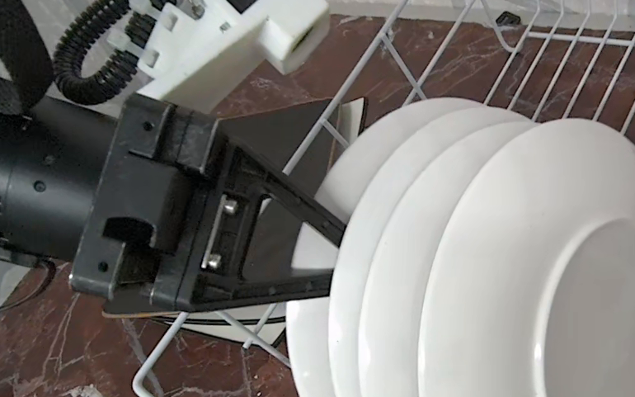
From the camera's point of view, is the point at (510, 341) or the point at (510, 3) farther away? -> the point at (510, 3)
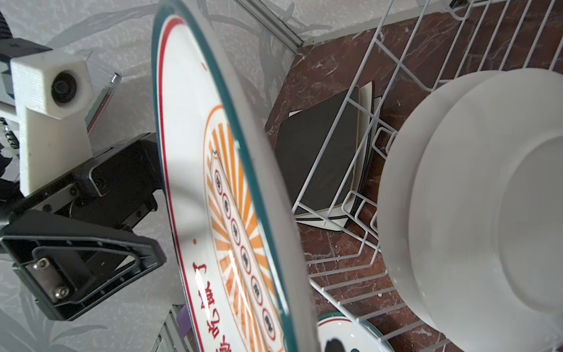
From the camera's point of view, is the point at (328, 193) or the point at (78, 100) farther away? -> the point at (328, 193)
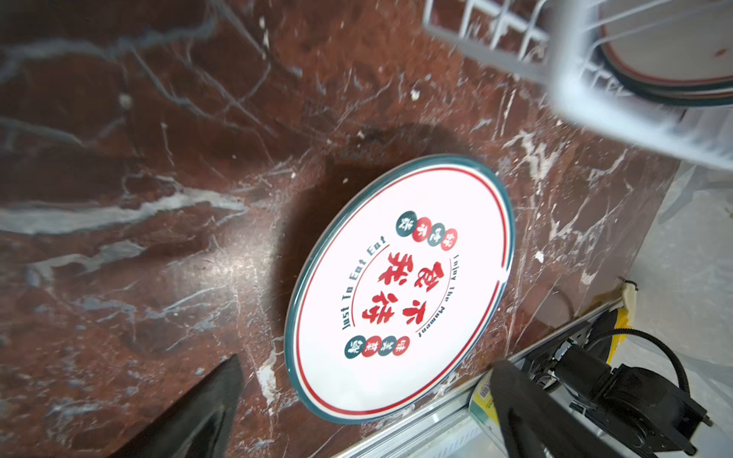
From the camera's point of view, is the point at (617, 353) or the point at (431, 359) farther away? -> the point at (617, 353)
